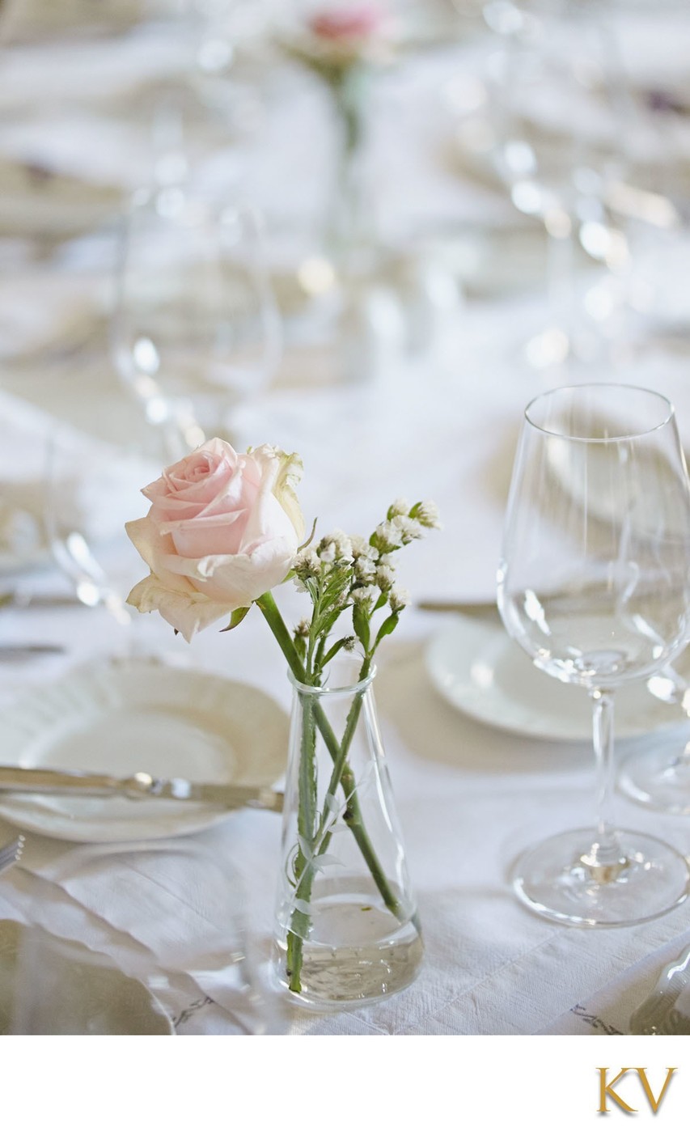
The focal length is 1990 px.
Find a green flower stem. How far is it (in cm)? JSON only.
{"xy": [332, 788], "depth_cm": 79.9}
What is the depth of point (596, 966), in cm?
82.1
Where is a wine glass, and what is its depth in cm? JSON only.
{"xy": [192, 314], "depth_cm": 127.0}
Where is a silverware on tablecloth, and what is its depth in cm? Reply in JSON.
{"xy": [462, 607], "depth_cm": 105.9}
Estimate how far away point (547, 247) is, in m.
1.540
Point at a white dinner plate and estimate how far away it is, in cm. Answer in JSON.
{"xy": [527, 688], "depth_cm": 98.8}
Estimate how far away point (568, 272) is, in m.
1.517
